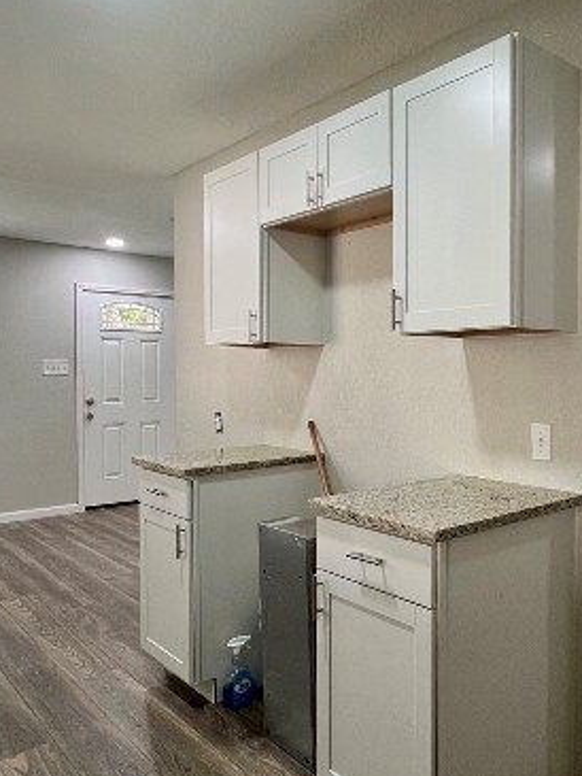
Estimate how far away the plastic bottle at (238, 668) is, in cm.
263.3
